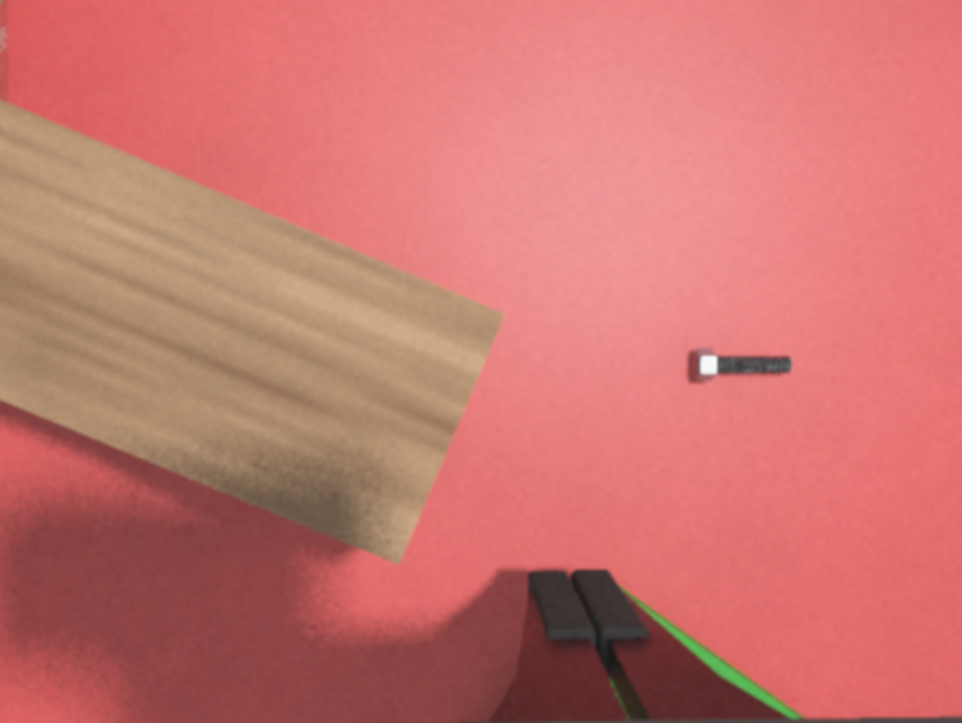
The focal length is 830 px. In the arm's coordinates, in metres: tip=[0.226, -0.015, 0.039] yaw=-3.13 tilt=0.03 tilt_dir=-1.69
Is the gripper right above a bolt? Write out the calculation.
Bolt: pixel (735, 365)
Spot straight below the gripper: (553, 559)
Error right in the picture ≈ 0.038 m
Error up in the picture ≈ 0.043 m
Picture right, in the arm's axes = (cos(yaw), sin(yaw)) = (cos(-3.13), sin(-3.13)) = (-1.000, -0.012)
Picture up, in the arm's axes = (-sin(yaw), cos(yaw)) = (0.012, -1.000)
Move = error right · picture right + error up · picture up = 0.038 · (-1.000, -0.012) + 0.043 · (0.012, -1.000) = (-0.037, -0.043) m
Goal = tip + move = (0.226, -0.015) + (-0.037, -0.043) = (0.189, -0.058) m
Distance to move = √((-0.037)² + (-0.043)²) = 0.057 m
Lined up (within 0.02 m)? 0.057 ≥ 0.02, so no
